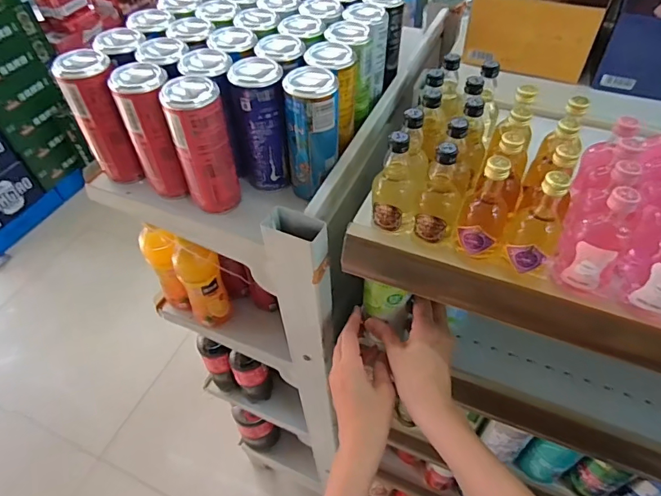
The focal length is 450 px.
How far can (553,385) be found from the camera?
54.2 cm

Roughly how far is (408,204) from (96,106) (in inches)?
14.20

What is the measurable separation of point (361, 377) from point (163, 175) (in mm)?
321

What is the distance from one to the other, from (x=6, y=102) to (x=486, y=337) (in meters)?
2.161

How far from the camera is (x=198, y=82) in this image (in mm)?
441

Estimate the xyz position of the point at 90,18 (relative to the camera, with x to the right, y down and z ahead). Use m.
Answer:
(-1.124, -1.075, 2.138)

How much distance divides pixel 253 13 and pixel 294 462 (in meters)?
1.141

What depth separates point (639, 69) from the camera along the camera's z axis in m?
0.573

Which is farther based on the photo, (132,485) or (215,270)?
(132,485)

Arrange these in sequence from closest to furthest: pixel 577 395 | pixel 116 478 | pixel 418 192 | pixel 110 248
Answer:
1. pixel 418 192
2. pixel 577 395
3. pixel 116 478
4. pixel 110 248

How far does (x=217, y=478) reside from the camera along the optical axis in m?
1.436

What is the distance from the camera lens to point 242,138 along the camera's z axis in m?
0.521

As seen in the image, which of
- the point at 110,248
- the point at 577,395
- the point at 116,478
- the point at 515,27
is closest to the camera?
the point at 577,395

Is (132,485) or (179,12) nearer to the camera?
(179,12)

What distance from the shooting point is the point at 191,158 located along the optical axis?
469 millimetres

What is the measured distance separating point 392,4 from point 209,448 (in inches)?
55.01

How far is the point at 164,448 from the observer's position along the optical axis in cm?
146.2

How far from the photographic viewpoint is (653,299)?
0.341 meters

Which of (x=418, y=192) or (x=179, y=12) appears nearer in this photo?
(x=418, y=192)

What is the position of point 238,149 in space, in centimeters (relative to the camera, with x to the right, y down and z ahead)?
(-11.0, -11.8, 54.1)

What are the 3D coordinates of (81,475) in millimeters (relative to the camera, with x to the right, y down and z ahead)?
(-765, 698, 1389)

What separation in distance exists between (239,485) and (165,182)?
3.898 feet

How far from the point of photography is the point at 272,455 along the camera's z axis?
1.266 m
